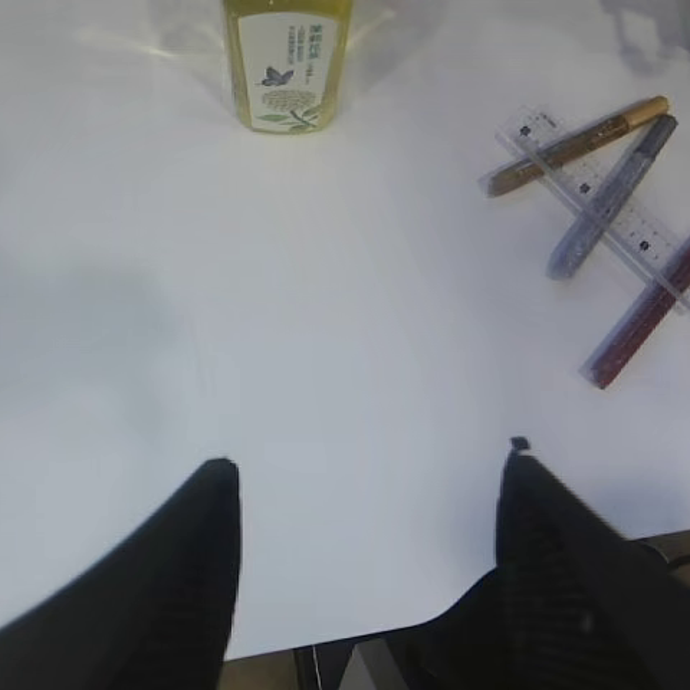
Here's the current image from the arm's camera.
how much further forward from fingertips to the bottle
I need it in inches.
Answer:
10.4in in the pointing direction.
My fingers vs the bottle: how far apart, left to right, in inches?
Answer:
Looks like 1.5in left.
does the gripper need to shift left to line up with the ruler
Yes or no?
Answer:
no
how far in front of the tool tip is the ruler, along the approach
I need it in inches.
Answer:
That'd be 13.3in.
how about the bottle, up or down from the gripper's centerline in the gripper cam?
Answer:
The answer is up.
